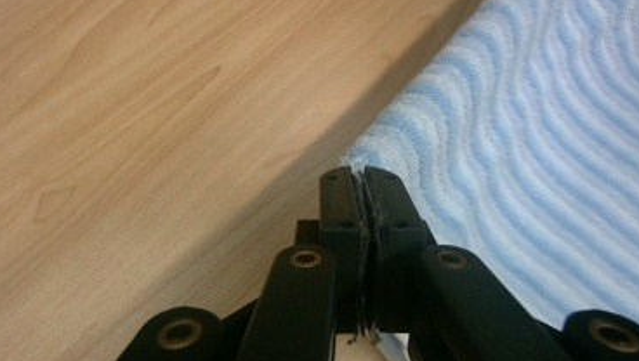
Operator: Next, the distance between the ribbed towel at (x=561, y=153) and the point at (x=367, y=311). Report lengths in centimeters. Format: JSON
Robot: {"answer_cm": 17.1}
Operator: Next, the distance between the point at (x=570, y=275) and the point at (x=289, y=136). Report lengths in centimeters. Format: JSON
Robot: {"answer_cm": 15.2}
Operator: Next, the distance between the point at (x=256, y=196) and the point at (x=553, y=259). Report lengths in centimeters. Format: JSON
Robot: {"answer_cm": 14.7}
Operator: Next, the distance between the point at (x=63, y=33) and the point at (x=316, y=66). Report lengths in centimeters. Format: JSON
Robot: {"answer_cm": 13.5}
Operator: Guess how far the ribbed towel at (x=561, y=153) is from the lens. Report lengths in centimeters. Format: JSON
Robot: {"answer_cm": 20.2}
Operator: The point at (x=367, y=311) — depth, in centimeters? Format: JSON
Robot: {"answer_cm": 8.8}
